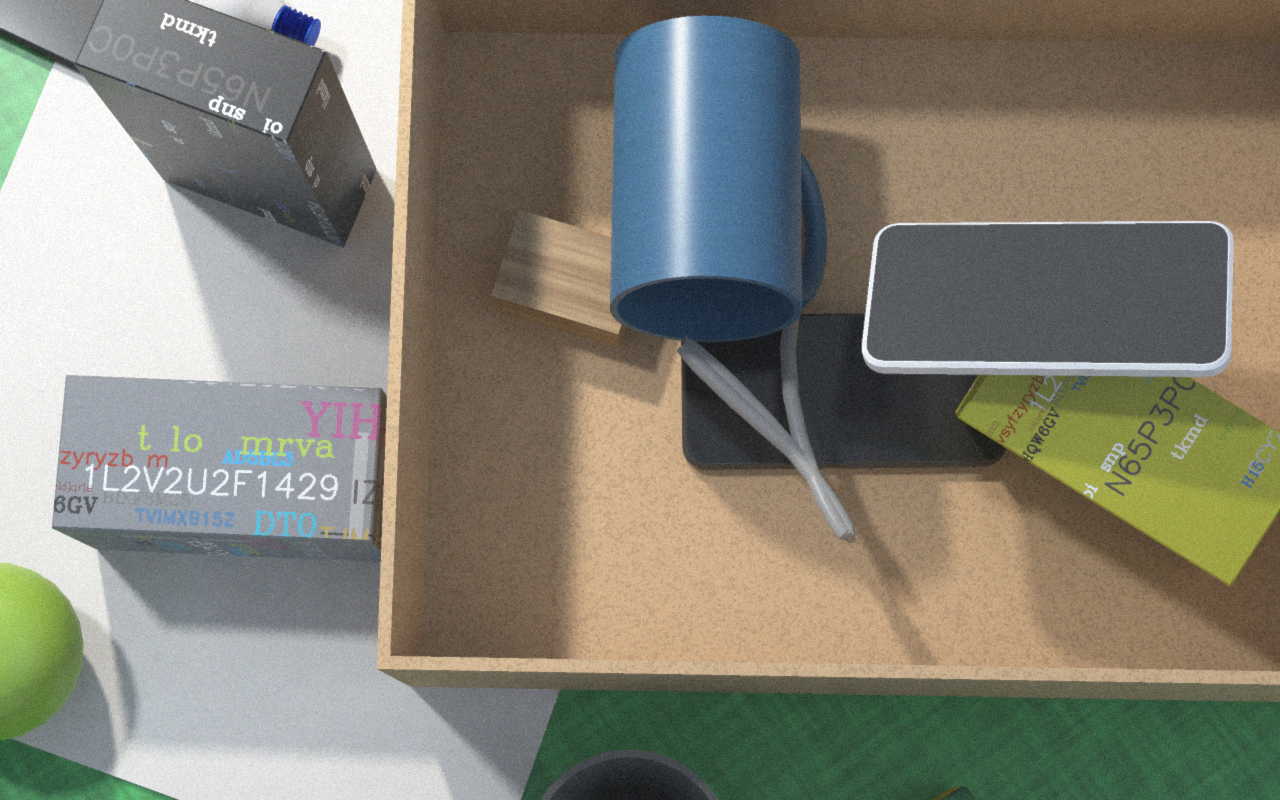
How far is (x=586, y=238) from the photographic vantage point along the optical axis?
966 mm

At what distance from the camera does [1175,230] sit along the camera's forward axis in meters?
0.881

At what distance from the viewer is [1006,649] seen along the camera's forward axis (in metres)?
0.962

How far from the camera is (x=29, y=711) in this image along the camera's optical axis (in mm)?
913

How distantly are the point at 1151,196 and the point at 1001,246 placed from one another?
0.443 ft

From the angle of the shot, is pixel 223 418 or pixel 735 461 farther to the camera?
pixel 735 461

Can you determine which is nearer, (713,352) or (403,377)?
(403,377)

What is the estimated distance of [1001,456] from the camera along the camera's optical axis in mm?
970

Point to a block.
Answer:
(558, 278)

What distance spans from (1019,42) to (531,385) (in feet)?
0.887

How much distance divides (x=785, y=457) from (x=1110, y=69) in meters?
0.233

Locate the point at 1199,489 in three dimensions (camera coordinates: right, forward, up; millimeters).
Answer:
(222, 886, -35)

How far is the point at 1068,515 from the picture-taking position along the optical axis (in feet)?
3.190

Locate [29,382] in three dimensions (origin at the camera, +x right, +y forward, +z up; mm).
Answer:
(-270, 988, 8)

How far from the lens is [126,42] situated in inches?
33.45

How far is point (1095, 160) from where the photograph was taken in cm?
100.1

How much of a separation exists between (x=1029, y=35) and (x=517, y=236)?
24.9 cm

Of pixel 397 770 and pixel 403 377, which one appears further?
pixel 397 770
